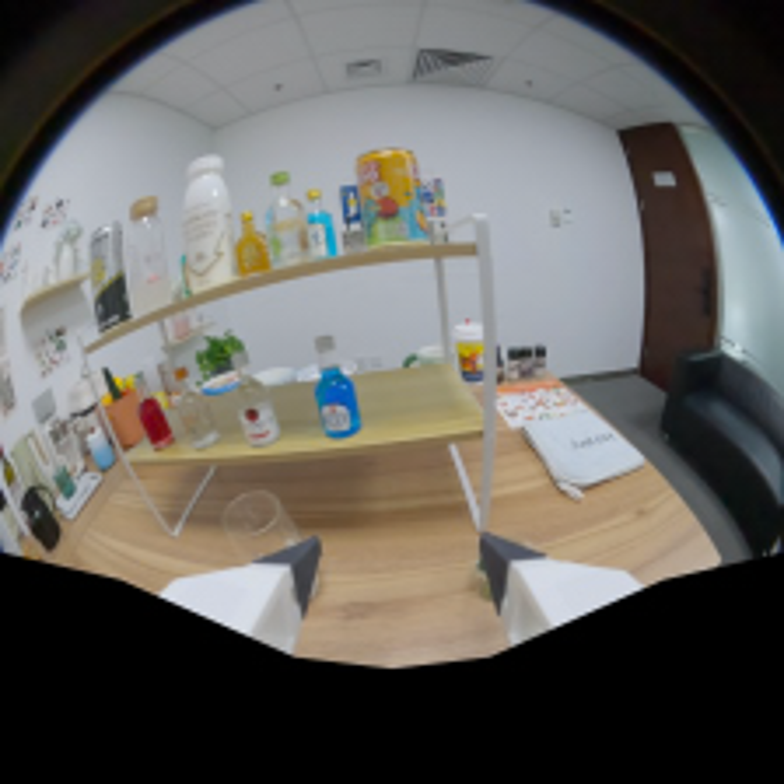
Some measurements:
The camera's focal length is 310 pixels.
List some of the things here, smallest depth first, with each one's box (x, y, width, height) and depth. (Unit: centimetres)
yellow beverage can: [357, 147, 70, 101], 20.2 cm
white plastic bottle: [182, 154, 56, 140], 20.9 cm
clear glass bottle: [266, 172, 46, 98], 21.9 cm
clear glass cup: [220, 490, 81, 77], 27.9 cm
blue liquid bottle: [315, 336, 45, 102], 28.3 cm
clear glass bottle: [175, 368, 45, 80], 29.1 cm
clear glass bottle: [231, 354, 49, 94], 29.2 cm
small red bottle: [136, 374, 39, 78], 30.4 cm
blue liquid bottle: [308, 189, 28, 70], 31.7 cm
small amber bottle: [238, 210, 32, 66], 32.6 cm
two-tier wooden shelf rack: [80, 214, 417, 322], 35.1 cm
white drawstring bag: [522, 410, 122, 90], 43.2 cm
green potted plant: [196, 329, 49, 53], 136.5 cm

